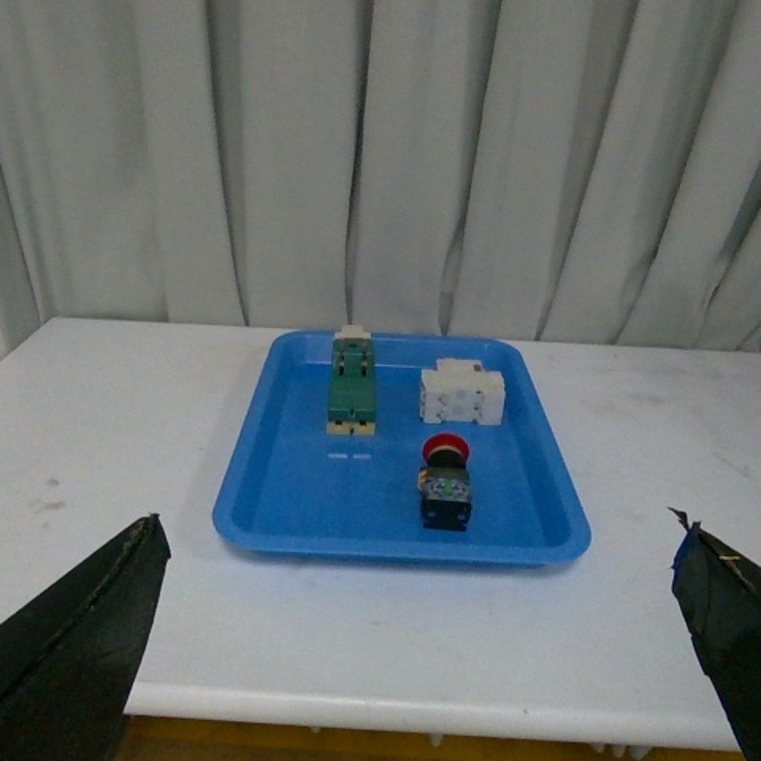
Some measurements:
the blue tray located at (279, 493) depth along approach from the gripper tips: 0.313 meters
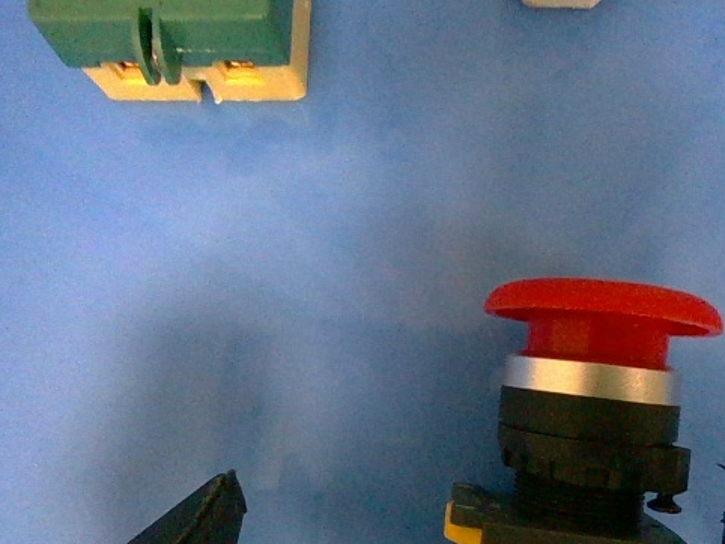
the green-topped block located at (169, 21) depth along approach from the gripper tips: 0.036 meters
